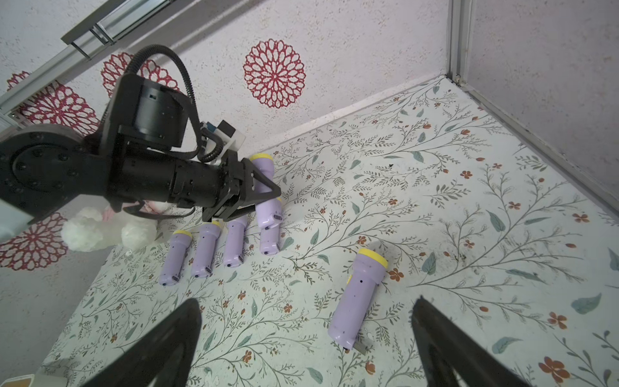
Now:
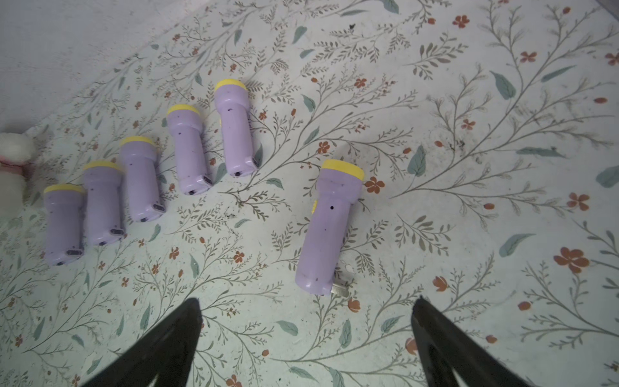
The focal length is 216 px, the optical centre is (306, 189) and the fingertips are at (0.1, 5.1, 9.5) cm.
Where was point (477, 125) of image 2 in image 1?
[475, 245]
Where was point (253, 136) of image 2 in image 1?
[314, 223]
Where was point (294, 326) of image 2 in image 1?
[320, 375]
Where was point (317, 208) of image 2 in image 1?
[351, 280]
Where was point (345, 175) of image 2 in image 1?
[374, 261]
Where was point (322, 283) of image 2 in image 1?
[347, 337]
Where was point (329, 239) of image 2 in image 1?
[356, 305]
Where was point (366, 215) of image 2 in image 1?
[387, 296]
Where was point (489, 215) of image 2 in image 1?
[484, 316]
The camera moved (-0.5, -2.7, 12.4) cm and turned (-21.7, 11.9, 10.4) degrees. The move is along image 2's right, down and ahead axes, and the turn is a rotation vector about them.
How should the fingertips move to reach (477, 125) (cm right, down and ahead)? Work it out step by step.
Same point in image 1: (475, 245)
Lens distortion: small
Without the rotation = (475, 245) rotated by (21.7, -11.9, -10.4) degrees = (411, 136)
Disparity in x = 411 - 477 = -66 px
Pixels from centre = 411 - 306 = 105 px
Depth = (focal length * move right - pixels from centre * move ahead) / disparity = (216 * (-0.5) - 105 * 12.4) / (-66) = (-108 - 1302) / (-66) = -1410 / (-66) = 21.4 cm
Right of the camera: about 16.9 cm
Down from the camera: about -6.0 cm
From the fingertips = (right, down, depth) - fingertips = (16.9, -6.0, 21.4) - (0.1, 5.1, 9.5) = (16.8, -11.1, 11.9) cm
Between the fingers? no
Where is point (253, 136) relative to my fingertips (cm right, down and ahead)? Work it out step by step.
Same point in image 1: (314, 223)
Lens distortion: small, but non-square pixels can throw off triangulation
Estimated depth: about 30.9 cm
Right of the camera: about -7.6 cm
Down from the camera: about -7.1 cm
From the fingertips = (right, down, depth) - fingertips = (-7.6, -7.1, 30.9) - (0.1, 5.1, 9.5) = (-7.7, -12.2, 21.4) cm
Between the fingers? no
